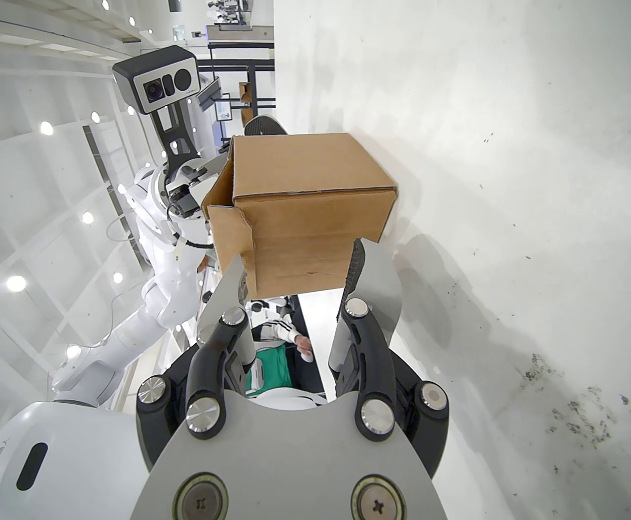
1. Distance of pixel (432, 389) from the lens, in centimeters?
6.9
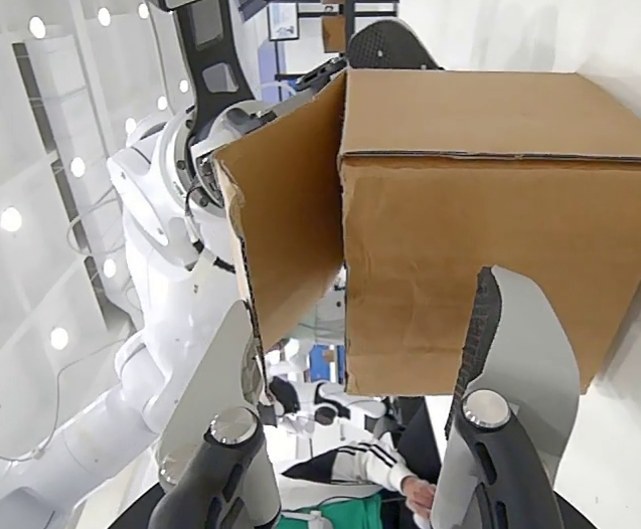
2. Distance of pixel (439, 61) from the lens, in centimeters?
38.2
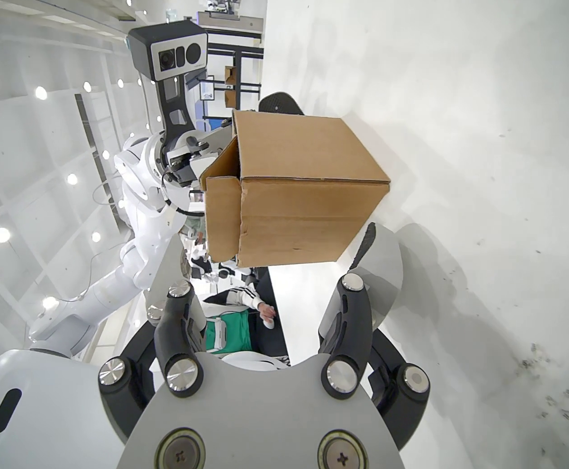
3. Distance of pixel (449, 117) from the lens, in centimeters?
8.1
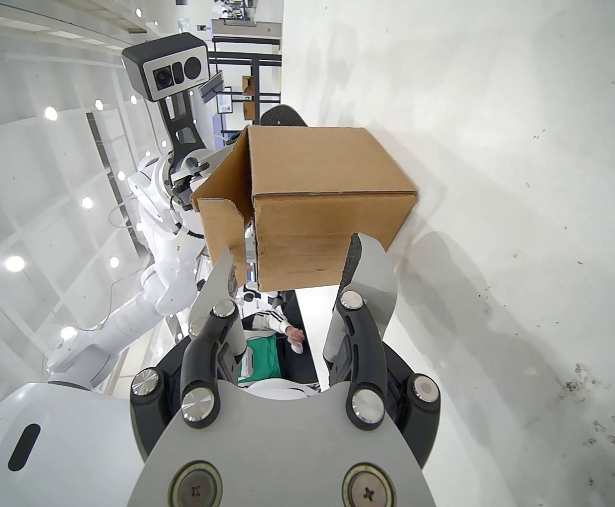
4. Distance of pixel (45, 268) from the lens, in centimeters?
307.3
